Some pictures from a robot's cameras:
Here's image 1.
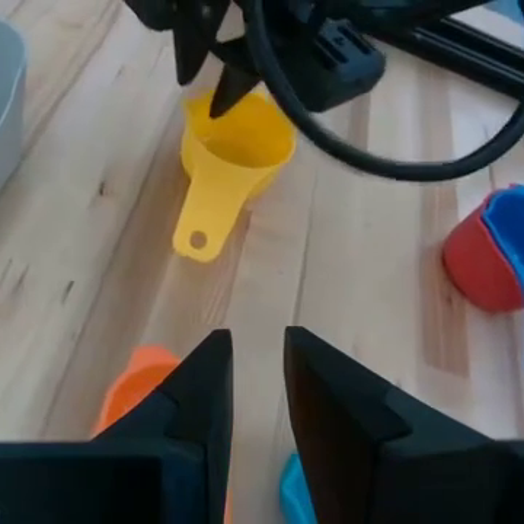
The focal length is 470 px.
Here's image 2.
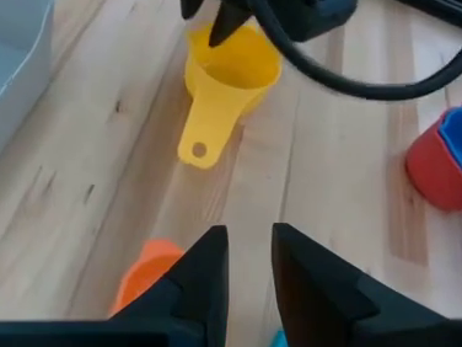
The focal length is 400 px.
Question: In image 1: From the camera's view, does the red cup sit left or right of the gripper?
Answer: right

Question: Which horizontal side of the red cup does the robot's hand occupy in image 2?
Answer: left

